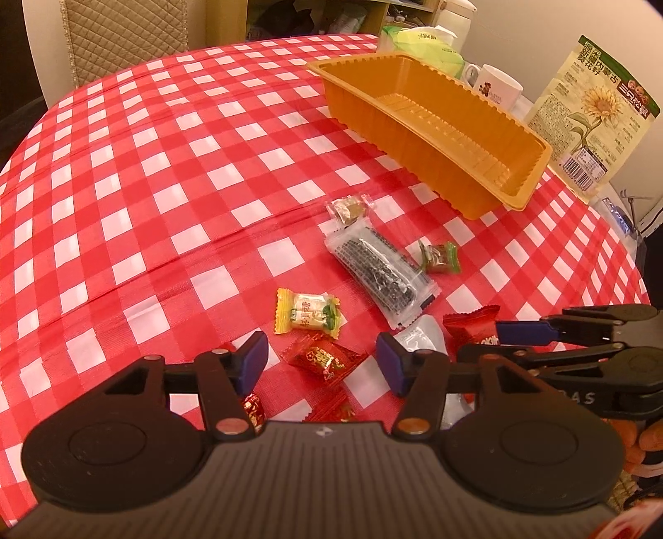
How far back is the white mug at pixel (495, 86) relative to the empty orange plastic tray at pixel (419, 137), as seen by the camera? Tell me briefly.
13.9 centimeters, approximately.
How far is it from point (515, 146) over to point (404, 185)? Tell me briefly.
~20.4 centimeters
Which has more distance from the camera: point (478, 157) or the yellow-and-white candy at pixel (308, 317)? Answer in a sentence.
Point (478, 157), it's more distant.
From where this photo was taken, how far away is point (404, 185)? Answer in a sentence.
It's about 30.3 centimeters away.
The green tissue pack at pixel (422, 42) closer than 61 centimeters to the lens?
Yes
